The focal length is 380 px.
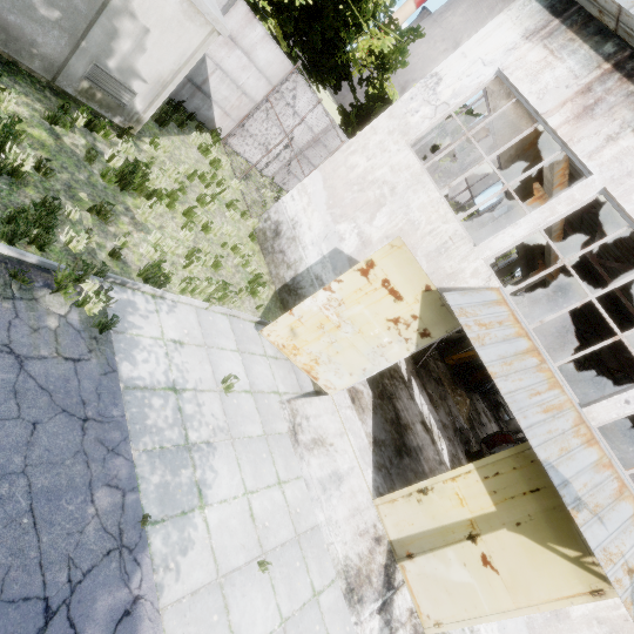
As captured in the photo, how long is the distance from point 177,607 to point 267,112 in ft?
50.1

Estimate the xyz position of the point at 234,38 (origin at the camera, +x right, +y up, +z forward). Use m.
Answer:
(-2.59, 8.70, 12.18)

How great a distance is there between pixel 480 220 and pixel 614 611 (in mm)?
15344

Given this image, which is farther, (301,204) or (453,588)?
(301,204)

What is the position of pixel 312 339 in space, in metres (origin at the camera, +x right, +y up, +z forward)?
(-0.10, -0.57, 8.99)

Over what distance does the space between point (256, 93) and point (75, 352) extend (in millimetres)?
12148

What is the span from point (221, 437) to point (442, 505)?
5.16m

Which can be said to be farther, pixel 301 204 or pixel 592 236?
pixel 592 236

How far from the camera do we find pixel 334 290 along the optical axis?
8182mm

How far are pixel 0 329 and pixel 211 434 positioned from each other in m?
3.43

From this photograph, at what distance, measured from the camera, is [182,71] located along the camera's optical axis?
888 cm

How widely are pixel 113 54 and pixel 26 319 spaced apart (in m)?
6.32

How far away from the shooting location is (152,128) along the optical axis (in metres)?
10.9

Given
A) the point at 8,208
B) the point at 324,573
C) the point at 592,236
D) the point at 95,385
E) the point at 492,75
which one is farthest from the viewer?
the point at 592,236

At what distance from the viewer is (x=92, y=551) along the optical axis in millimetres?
4225

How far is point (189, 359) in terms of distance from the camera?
7.16 metres

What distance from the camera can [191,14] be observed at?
8.05m

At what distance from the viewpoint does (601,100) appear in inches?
323

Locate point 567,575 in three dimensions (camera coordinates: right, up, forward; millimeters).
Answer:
(4719, -4880, 6854)

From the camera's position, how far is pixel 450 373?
89.0 ft

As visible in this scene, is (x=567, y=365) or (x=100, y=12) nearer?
(x=100, y=12)

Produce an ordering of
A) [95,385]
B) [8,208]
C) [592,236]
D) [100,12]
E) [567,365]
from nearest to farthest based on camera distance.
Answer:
1. [95,385]
2. [8,208]
3. [100,12]
4. [592,236]
5. [567,365]

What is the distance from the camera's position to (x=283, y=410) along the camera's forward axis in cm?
871
